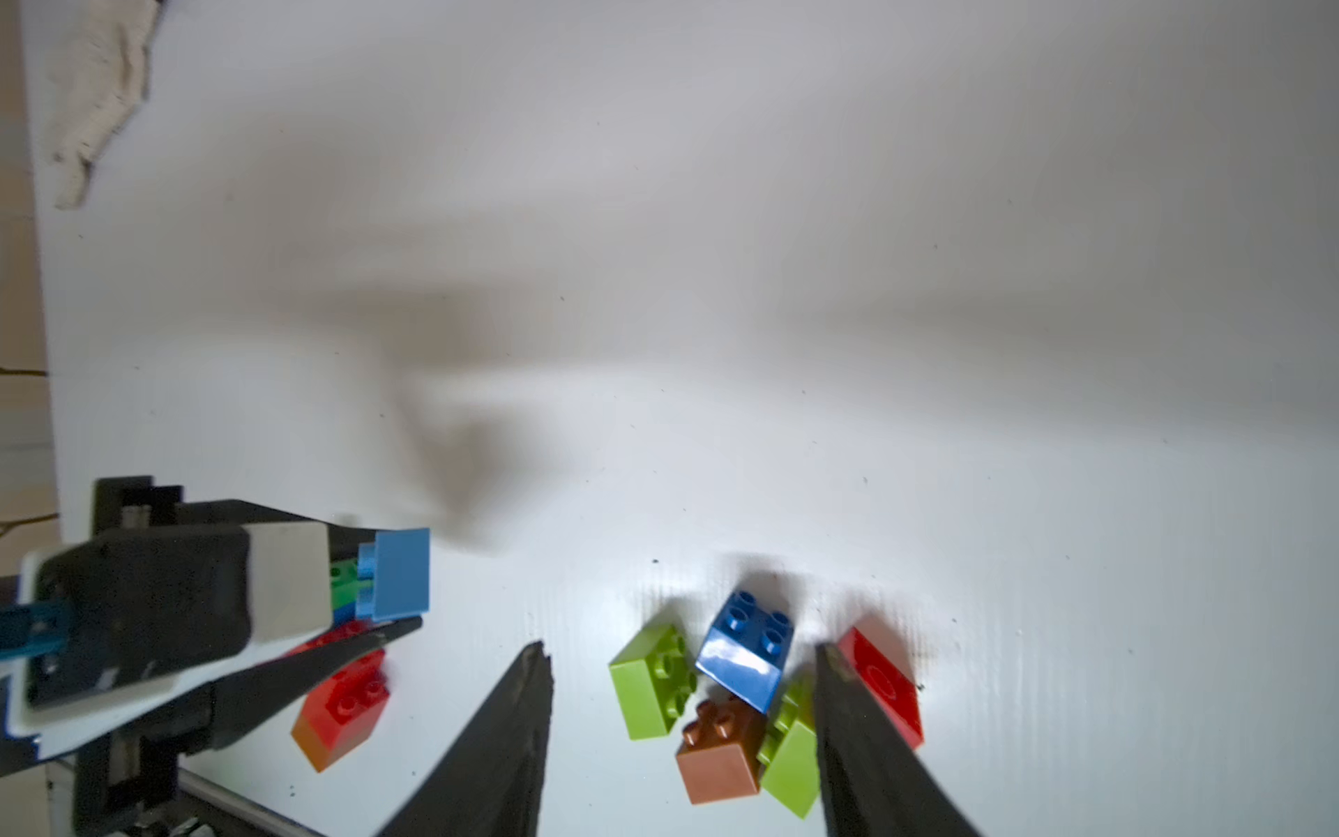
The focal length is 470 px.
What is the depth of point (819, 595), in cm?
20.1
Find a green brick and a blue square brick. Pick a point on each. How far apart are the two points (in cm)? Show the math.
Green brick: at (653, 672), depth ≈ 19.9 cm
Blue square brick: at (746, 646), depth ≈ 18.0 cm
Offset in the image plane ≈ 4.1 cm
Depth offset = 19.9 − 18.0 = 1.9 cm
Distance = √(offset in the image plane² + depth offset²) = √(4.1² + 1.9²) = 4.5 cm
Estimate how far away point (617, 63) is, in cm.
22.4
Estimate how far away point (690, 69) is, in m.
0.212
